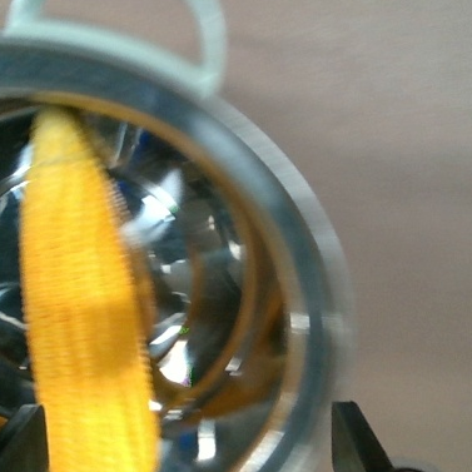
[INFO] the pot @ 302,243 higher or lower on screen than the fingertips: higher
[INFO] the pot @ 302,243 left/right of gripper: right
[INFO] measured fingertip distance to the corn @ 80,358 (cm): 8.2
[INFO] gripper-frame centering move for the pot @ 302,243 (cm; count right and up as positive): [4.0, 5.4]
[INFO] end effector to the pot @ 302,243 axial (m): 0.022
